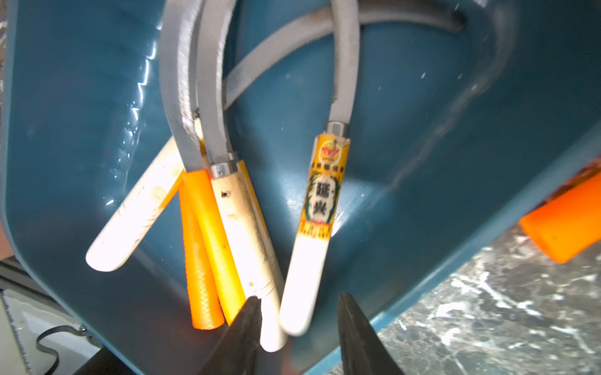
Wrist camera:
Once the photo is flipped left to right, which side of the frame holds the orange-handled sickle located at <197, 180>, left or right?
right
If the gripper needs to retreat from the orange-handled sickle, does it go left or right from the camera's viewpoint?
right
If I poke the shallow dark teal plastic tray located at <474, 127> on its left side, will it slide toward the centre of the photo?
no
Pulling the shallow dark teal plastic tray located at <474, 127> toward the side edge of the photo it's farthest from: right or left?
left
